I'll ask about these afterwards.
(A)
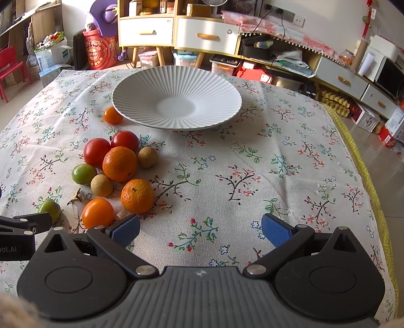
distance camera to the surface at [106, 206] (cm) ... 16.7
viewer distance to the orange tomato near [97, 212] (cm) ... 16.0
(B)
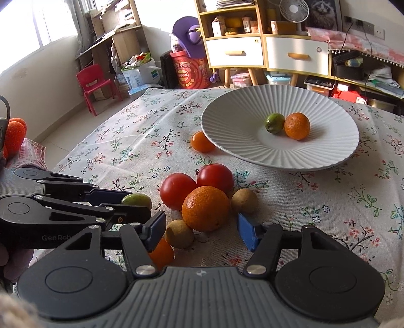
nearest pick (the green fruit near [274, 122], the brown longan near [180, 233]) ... brown longan
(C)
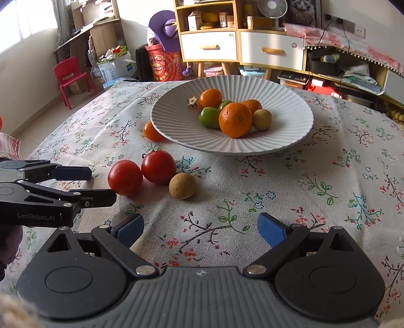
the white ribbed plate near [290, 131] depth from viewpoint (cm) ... 19.0
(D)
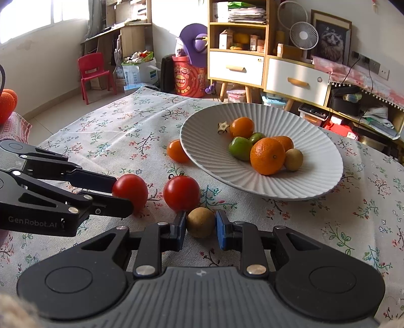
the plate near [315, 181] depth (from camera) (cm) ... 17.0
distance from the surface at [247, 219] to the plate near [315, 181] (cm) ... 8.4
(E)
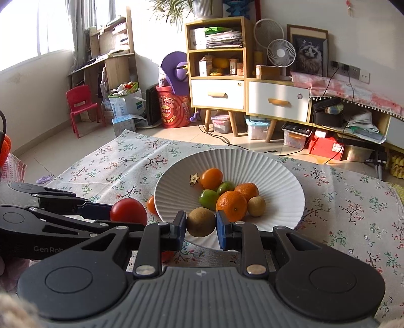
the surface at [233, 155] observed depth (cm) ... 32.9
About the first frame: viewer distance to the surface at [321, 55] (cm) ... 80.9
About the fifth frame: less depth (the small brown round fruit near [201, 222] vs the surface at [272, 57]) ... small brown round fruit near [201, 222]
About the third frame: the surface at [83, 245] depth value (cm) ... 6.9
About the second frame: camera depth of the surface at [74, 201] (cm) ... 15.8
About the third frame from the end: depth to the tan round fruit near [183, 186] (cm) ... 16.5
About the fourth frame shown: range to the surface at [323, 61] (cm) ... 73.4
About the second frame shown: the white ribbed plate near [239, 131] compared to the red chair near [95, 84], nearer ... white ribbed plate
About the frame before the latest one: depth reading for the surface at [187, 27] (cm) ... 100.2
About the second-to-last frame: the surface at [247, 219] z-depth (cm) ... 16.6
